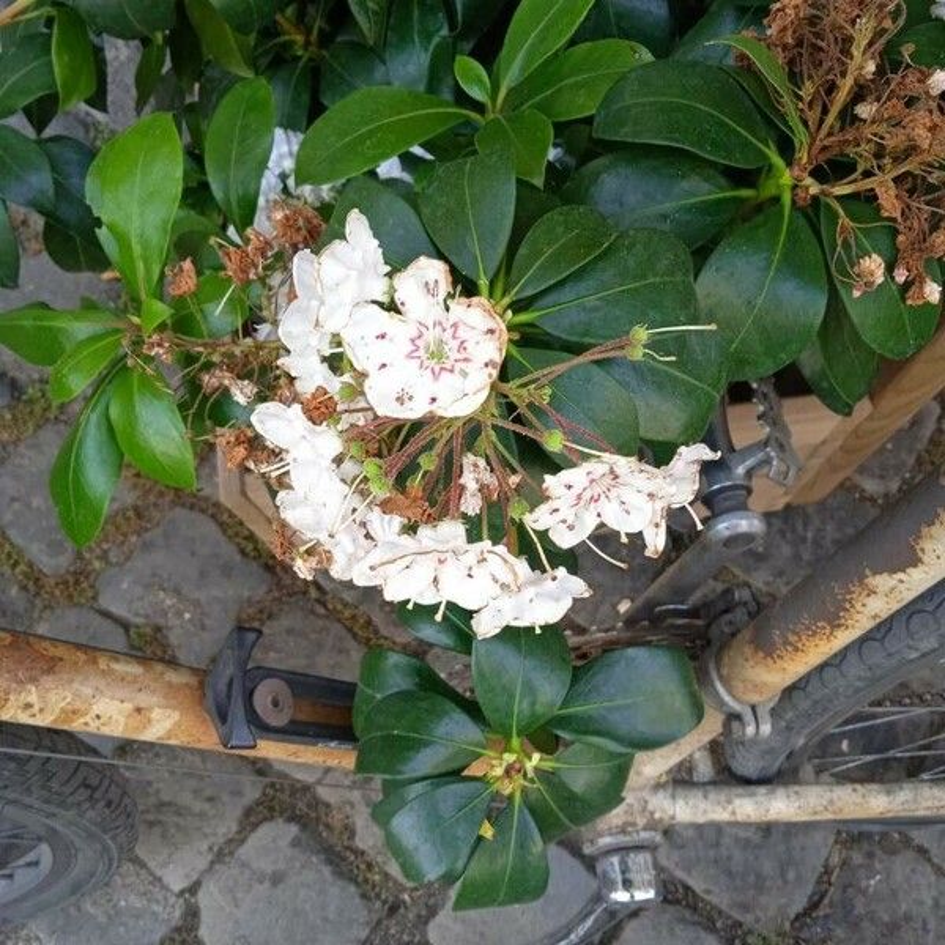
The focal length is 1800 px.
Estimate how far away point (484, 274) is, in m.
0.374
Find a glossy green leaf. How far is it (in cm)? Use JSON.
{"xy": [137, 199], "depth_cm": 39.7}
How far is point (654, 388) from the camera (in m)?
0.386
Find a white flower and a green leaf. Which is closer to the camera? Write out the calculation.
White flower: pixel (619, 496), depth ≈ 35.8 cm
Green leaf: pixel (659, 192), depth ≈ 40.3 cm
Compare the depths: 35.8 < 40.3
Closer to the camera: white flower
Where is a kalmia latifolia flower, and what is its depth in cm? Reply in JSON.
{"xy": [430, 446], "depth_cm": 38.3}
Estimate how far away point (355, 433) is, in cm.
35.5
